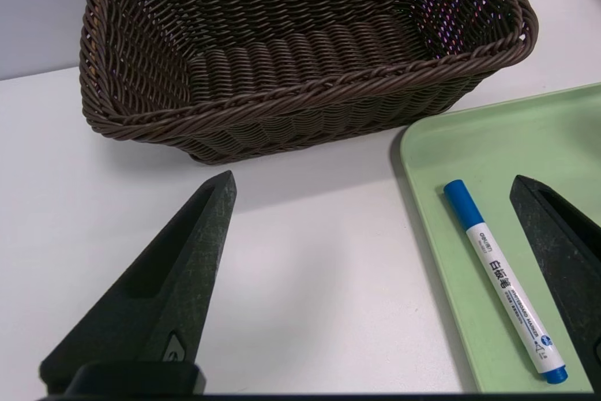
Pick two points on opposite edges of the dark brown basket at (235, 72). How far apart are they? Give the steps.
True span ≈ 26.5 cm
Edges: (80, 74), (489, 74)
Span in the image = 489 − 80 = 409 px
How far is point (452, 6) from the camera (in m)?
0.314
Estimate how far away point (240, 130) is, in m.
0.256
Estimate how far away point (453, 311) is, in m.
0.245
